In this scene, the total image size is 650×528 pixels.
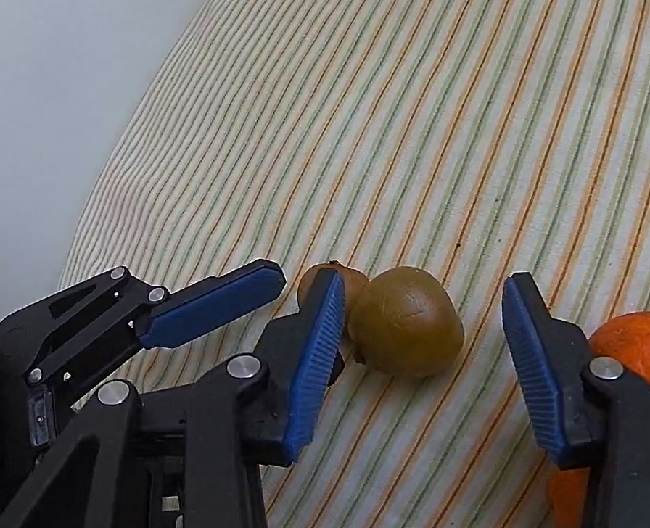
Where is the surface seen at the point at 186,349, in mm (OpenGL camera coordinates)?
(-66, -42, -203)

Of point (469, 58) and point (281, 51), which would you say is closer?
point (469, 58)

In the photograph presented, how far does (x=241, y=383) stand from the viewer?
0.086 m

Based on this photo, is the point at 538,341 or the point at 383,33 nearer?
the point at 538,341

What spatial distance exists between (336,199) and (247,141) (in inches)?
2.69

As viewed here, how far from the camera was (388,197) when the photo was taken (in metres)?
0.164

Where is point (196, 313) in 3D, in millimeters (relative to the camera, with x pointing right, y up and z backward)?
(-48, -20, -162)

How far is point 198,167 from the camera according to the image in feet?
0.759

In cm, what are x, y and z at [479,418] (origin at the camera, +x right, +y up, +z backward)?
(4.5, -5.0, -12.8)

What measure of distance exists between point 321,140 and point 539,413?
14.2 cm

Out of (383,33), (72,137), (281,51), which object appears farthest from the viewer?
(72,137)

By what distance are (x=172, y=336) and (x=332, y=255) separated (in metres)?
0.070

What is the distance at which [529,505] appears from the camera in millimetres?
113

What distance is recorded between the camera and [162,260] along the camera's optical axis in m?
0.229

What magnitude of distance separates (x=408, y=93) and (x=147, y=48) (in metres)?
0.219

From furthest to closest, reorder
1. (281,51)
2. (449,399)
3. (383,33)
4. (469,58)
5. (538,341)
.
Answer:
1. (281,51)
2. (383,33)
3. (469,58)
4. (449,399)
5. (538,341)

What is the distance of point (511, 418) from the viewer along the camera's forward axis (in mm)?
123

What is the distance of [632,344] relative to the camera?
3.31 inches

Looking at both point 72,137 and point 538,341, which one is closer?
point 538,341

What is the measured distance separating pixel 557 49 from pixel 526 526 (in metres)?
0.167

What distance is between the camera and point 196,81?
25.6 centimetres

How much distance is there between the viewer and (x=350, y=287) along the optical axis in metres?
0.146

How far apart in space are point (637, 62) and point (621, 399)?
0.123 m
